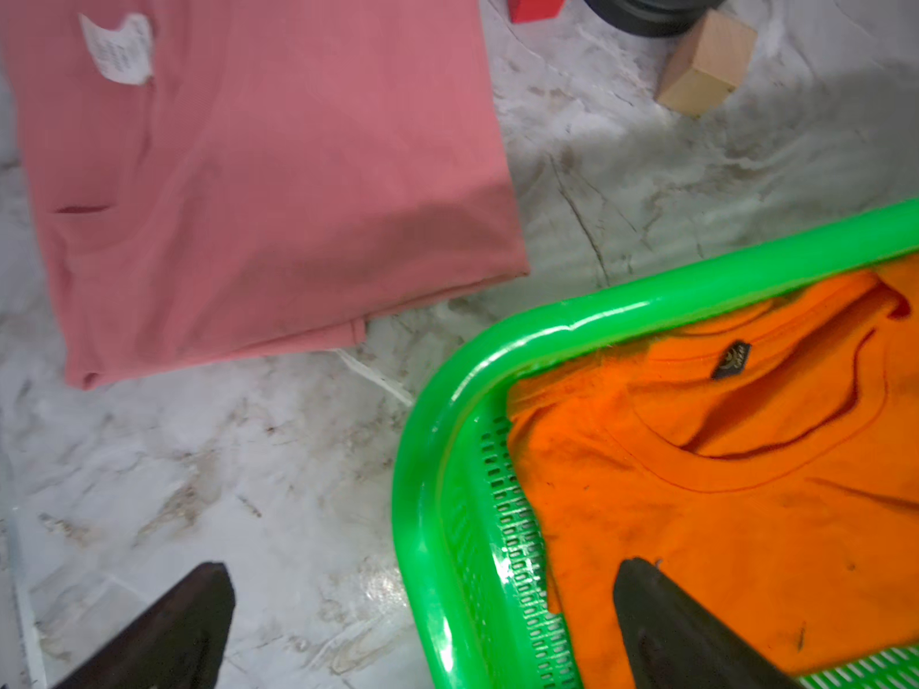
[request] sideways + vertical offset from gripper axis to the wooden block at (709, 64)
a. left: 0.146 m, up: 0.124 m
b. right: 0.146 m, down: 0.124 m
c. left: 0.146 m, down: 0.124 m
d. right: 0.146 m, up: 0.124 m
[reply] d
[request] is the orange shirt at (749, 480) on the gripper's right side
a. Yes
b. No
[reply] a
[request] How far must I push the gripper forward so the fingertips line up with the orange shirt at (749, 480)?
a. 0.091 m
b. 0.154 m
[reply] a
[request] Depth estimate for the wooden block at (709, 64), please.
a. 0.826 m
b. 0.408 m
c. 0.202 m
d. 1.673 m
[reply] c
